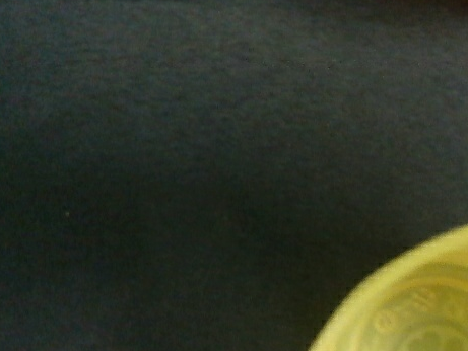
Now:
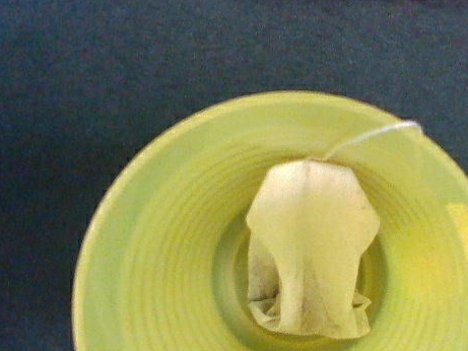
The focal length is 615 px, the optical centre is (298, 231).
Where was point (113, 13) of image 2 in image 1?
[195, 68]
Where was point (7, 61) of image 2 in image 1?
[75, 131]
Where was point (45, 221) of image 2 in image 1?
[130, 316]
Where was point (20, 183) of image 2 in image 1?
[99, 272]
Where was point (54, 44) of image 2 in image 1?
[128, 108]
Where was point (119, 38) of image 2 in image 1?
[204, 96]
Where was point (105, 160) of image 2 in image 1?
[196, 240]
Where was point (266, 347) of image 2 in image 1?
out of view
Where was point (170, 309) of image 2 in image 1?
out of view
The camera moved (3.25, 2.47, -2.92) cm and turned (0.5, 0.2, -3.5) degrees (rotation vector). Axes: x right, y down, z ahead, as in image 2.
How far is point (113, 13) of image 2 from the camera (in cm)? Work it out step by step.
In image 1: (195, 68)
Lens distortion: small
Corrected for the turn = (195, 68) rotated by (-0.5, -0.2, 3.5) degrees = (203, 68)
Shift in x = 203 - 113 = 90 px
Pixels from centre = 203 - 298 = -95 px
Depth = (focal length × move right - pixels from centre × move ahead) / shift = (615 × 3.25 - (-95) × (-2.92)) / 90 = (1998.75 - 277.4) / 90 = 1721.35 / 90 = 19.1 cm
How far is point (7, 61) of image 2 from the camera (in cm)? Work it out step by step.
In image 1: (75, 131)
Lens distortion: small
Corrected for the turn = (75, 131) rotated by (-0.5, -0.2, 3.5) degrees = (79, 123)
Shift in x = 79 - 7 = 72 px
Pixels from centre = 79 - 298 = -219 px
Depth = (focal length × move right - pixels from centre × move ahead) / shift = (615 × 3.25 - (-219) × (-2.92)) / 72 = (1998.75 - 639.48) / 72 = 1359.27 / 72 = 18.9 cm
